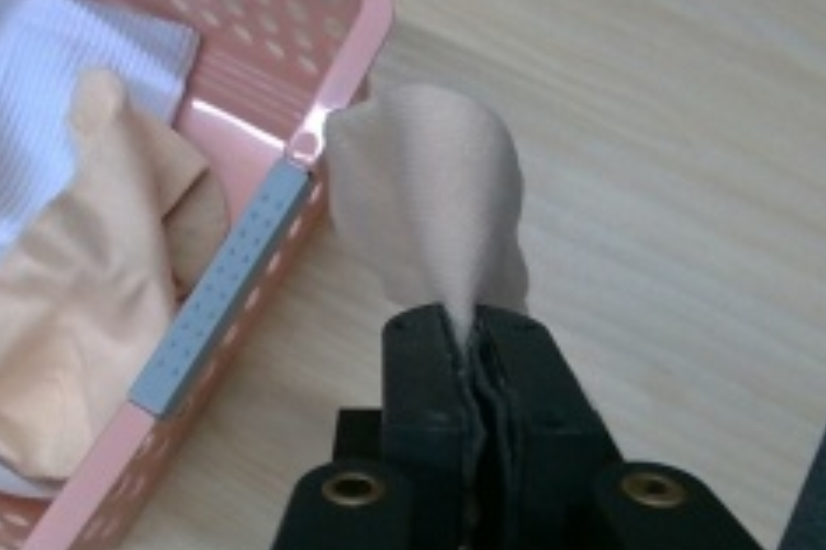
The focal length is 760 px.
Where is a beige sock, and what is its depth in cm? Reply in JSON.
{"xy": [68, 313], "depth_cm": 26.1}
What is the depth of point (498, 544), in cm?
8.2
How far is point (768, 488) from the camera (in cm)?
26.7
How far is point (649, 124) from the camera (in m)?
0.303
